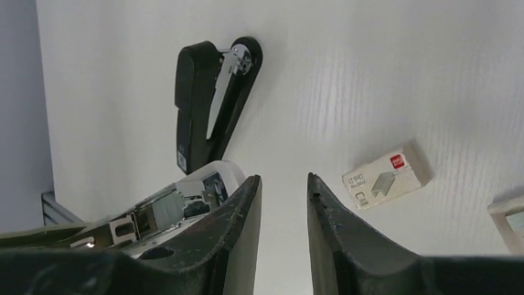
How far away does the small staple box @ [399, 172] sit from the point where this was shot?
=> Approx. 245 millimetres.
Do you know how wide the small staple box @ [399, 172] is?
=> Approx. 29 millimetres.
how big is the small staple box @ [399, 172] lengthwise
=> Approx. 57 millimetres.
